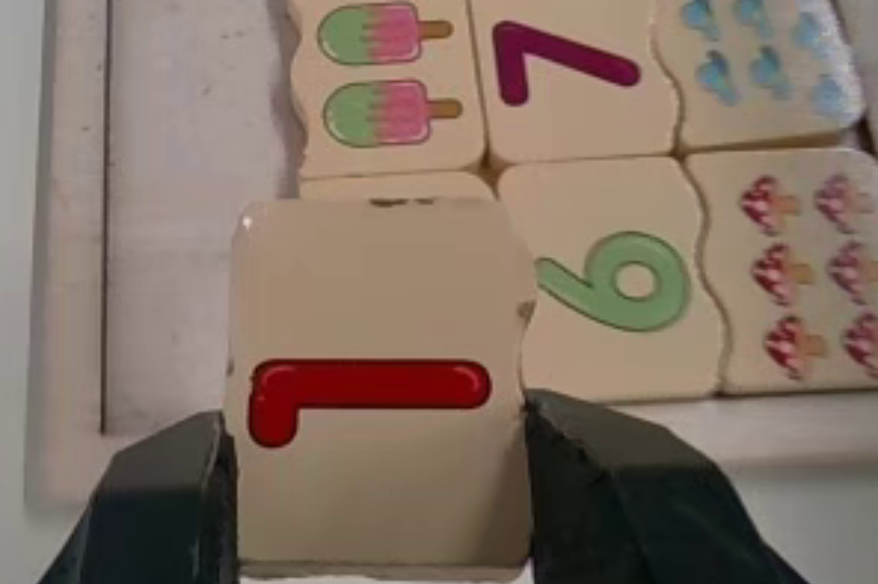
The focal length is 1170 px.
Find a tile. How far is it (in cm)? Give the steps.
Location: (375, 318)
Endpoints: (374, 570), (382, 208)
Apparent span = sqrt((382 - 374)^2 + (570 - 208)^2) = 362 px
Actual span: about 3.2 cm
Distance = focal length * actual span / apparent span = 1170 * 3.2 / 362 = 10.3 cm
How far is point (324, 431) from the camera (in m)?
0.098
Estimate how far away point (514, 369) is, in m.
0.099
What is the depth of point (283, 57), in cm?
18.1
